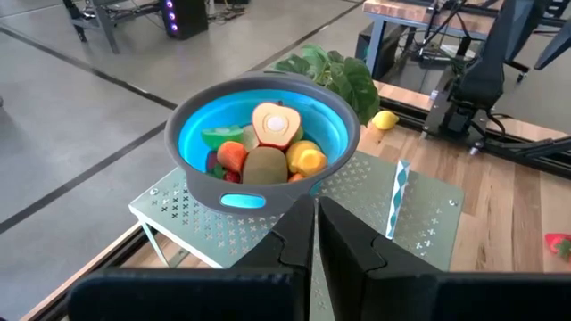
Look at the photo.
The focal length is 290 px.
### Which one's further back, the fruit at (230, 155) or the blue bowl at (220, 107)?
The blue bowl lies farther out.

